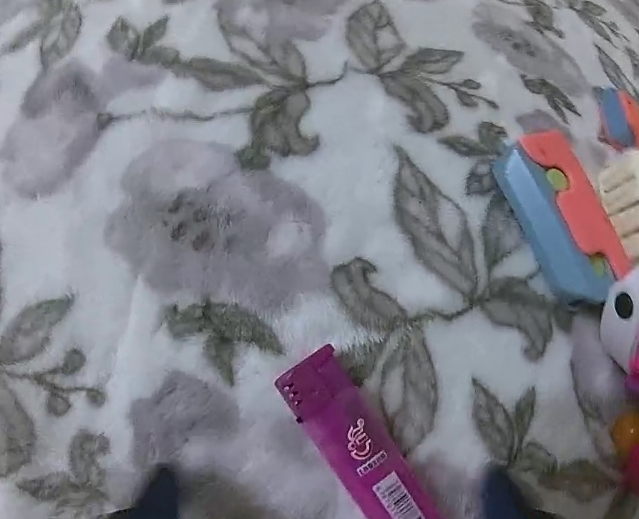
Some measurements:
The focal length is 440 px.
- From the camera's viewpoint, is pixel [577, 16] closer in than pixel [474, 111]?
- Nope
- At what distance from the camera does pixel [315, 119] appear, in m?
- Roughly 0.191 m
- Depth-wise, pixel [230, 28] or pixel [252, 247]: which comes first?
- Pixel [252, 247]
- Judge whether pixel [469, 278] lies more than 0.08 m away from the camera.
- Yep
- Pixel [341, 182] — depth, in m?
- Roughly 0.182 m
- Say how far pixel [474, 111] is from pixel [469, 278]. Give it in m.
- Roughly 0.094 m
